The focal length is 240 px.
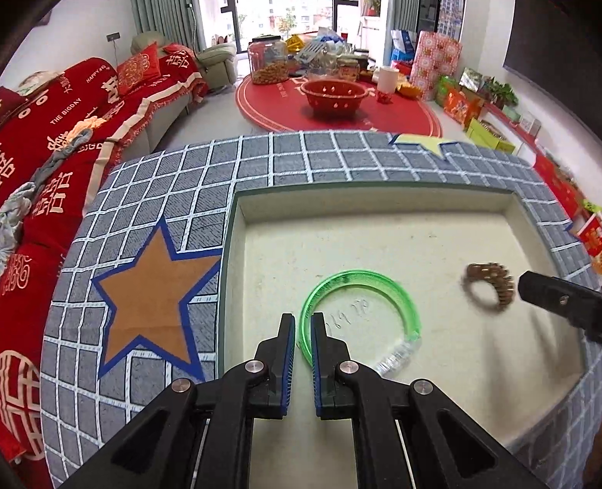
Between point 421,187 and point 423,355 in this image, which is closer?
point 423,355

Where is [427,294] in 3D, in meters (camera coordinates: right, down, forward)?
(0.093, 0.035, 0.155)

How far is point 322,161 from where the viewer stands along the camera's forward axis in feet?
0.835

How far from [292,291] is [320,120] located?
54.0 cm

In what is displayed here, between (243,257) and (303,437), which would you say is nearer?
(303,437)

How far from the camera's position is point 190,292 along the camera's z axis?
16.6cm

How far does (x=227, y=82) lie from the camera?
72.24 inches

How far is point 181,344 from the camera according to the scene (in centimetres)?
14.2

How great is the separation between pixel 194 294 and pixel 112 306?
0.295ft

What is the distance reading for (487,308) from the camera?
14.4 centimetres

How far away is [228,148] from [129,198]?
0.145 metres

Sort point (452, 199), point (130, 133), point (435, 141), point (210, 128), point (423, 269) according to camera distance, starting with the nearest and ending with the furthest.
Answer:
point (423, 269), point (452, 199), point (435, 141), point (130, 133), point (210, 128)

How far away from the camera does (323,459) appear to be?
0.096 m

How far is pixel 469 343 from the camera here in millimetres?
130

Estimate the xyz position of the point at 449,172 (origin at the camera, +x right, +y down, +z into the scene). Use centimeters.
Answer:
(18.5, -9.3, 24.7)

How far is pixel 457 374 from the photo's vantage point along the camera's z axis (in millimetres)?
119

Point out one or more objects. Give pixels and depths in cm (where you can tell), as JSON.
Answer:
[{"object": "red sofa", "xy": [62, 123]}, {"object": "red round rug", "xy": [270, 106], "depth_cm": 63.7}, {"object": "cream tray", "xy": [379, 206], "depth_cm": 19.2}, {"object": "green translucent bangle", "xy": [361, 316]}]

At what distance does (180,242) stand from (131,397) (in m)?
0.140
